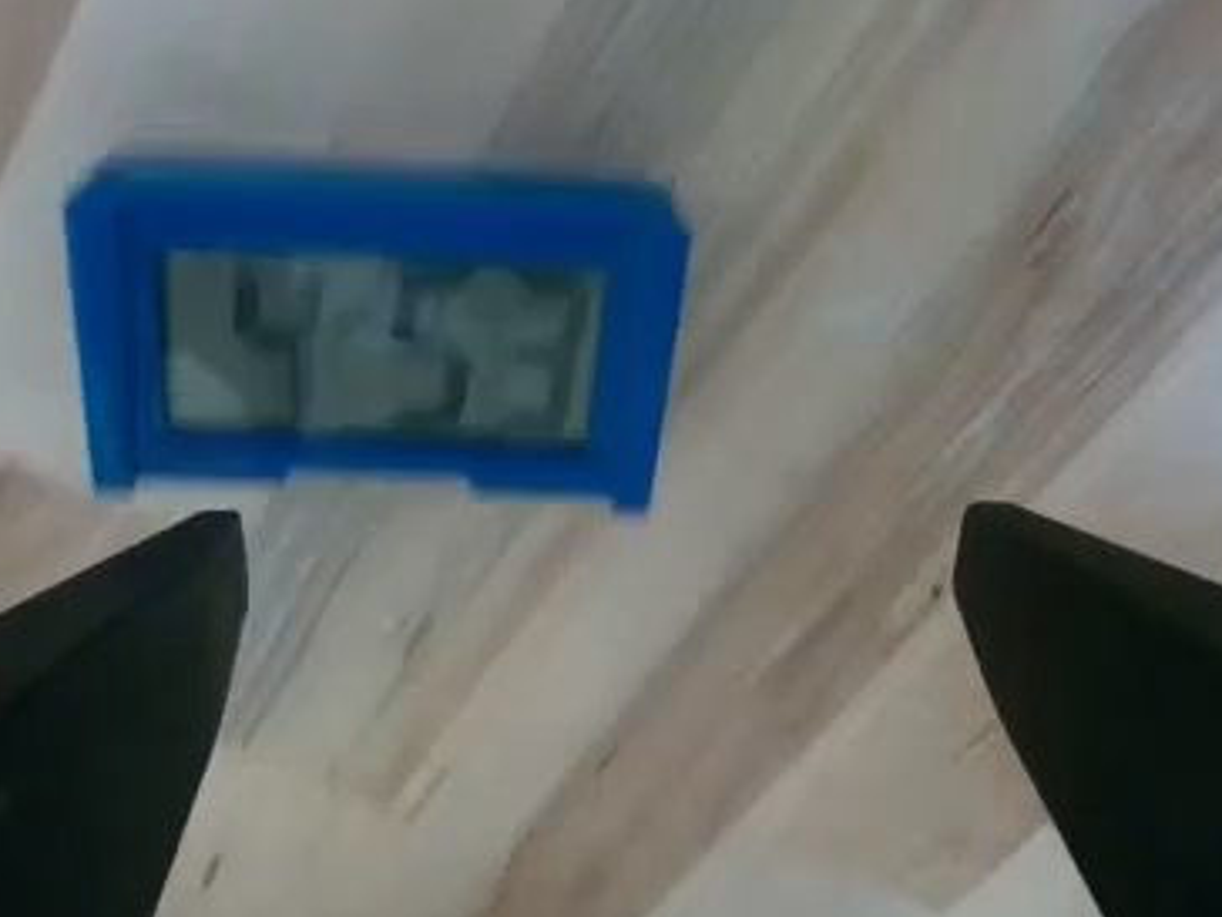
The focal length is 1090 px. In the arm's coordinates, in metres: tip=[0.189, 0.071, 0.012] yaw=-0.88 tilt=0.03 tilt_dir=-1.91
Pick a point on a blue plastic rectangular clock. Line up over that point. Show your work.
Blue plastic rectangular clock: pixel (350, 320)
Where the gripper would land: (601, 469)
Gap right in the picture ≈ -0.027 m
Gap up in the picture ≈ 0.019 m
Picture right, in the arm's axes = (cos(yaw), sin(yaw)) = (cos(-0.88), sin(-0.88)) = (0.637, -0.771)
Picture up, in the arm's axes = (-sin(yaw), cos(yaw)) = (0.771, 0.637)
Move = gap right × picture right + gap up × picture up = -0.027 × (0.637, -0.771) + 0.019 × (0.771, 0.637) = (-0.003, 0.033) m
New position = tip + move = (0.189, 0.071) + (-0.003, 0.033) = (0.186, 0.104) m
Distance to move = √((-0.003)² + 0.033²) = 0.033 m
Lined up before the move (within 0.02 m)? 0.033 ≥ 0.02, so no
